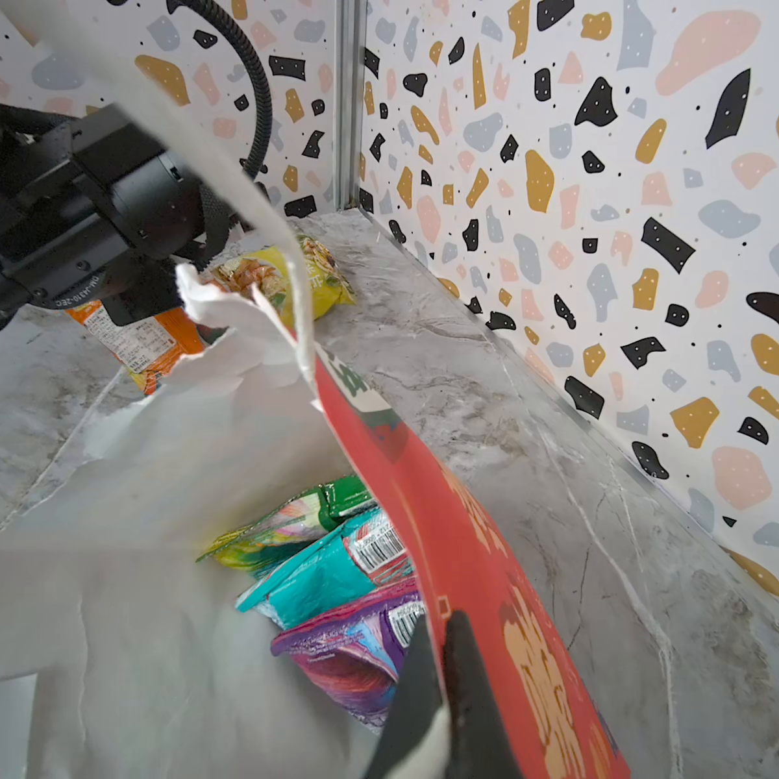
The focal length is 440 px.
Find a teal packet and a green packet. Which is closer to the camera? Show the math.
Teal packet: pixel (354, 561), depth ≈ 23.2 cm
Green packet: pixel (259, 544), depth ≈ 28.1 cm
Compare the depths: 23.2 < 28.1
Answer: teal packet
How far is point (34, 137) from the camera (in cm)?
21.1
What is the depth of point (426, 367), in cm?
53.1
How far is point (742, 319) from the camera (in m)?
0.383
